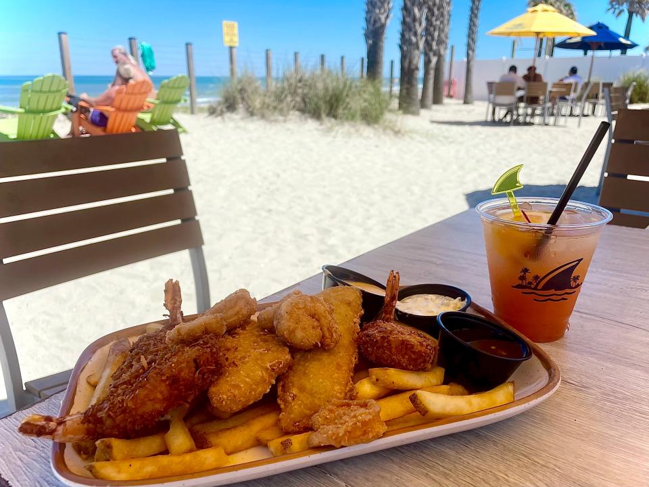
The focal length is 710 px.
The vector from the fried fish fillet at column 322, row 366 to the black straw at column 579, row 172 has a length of 26.2 centimetres.
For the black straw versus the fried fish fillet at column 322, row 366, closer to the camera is the fried fish fillet.
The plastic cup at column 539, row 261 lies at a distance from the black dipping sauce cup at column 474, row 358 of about 11.4 centimetres.
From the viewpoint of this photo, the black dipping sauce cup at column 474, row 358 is 49.2 centimetres away.
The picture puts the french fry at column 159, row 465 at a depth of 41.4 centimetres.
